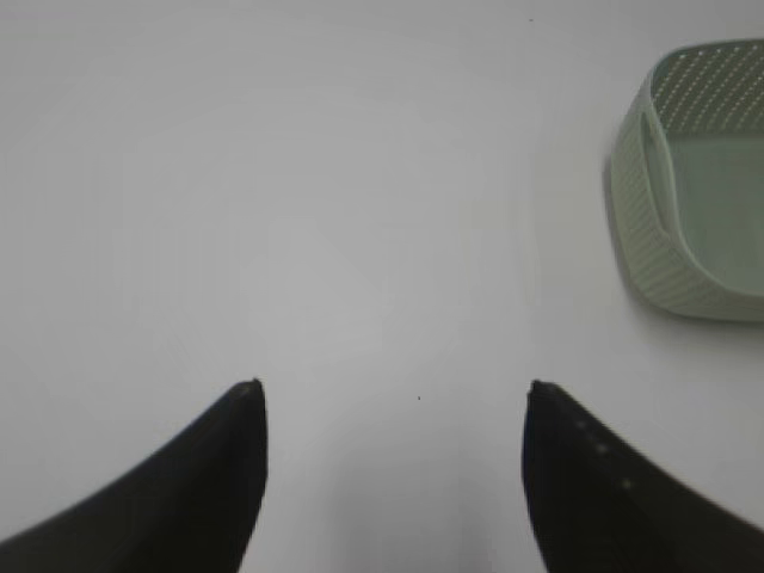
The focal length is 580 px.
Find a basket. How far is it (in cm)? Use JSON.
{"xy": [688, 154], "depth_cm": 40.8}
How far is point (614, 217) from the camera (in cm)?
39.6
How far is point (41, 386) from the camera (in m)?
0.35
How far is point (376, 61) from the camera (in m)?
0.43
